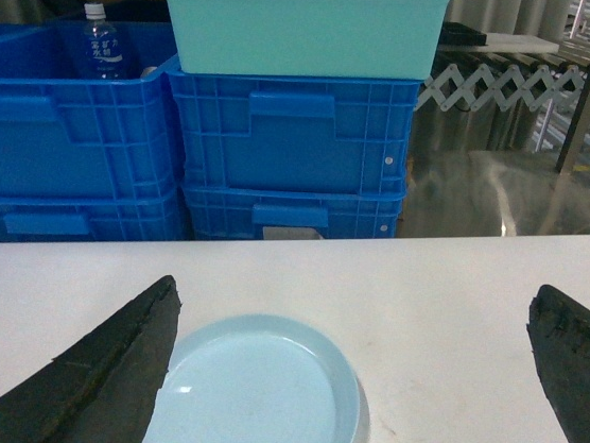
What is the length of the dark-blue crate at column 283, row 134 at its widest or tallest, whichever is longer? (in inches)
Physically, the dark-blue crate at column 283, row 134 is about 11.5 inches in length.
